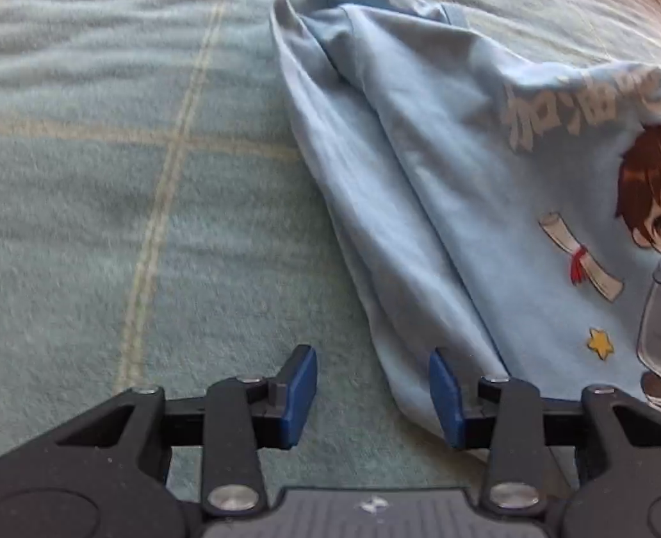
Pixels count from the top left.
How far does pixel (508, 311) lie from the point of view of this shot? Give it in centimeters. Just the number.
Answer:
17
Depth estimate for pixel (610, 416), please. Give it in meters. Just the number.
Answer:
0.08
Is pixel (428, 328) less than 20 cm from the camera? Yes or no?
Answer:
yes
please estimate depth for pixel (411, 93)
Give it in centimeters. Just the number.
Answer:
21
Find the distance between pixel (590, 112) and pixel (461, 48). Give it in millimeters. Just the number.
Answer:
73
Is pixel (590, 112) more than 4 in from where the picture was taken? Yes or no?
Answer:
yes
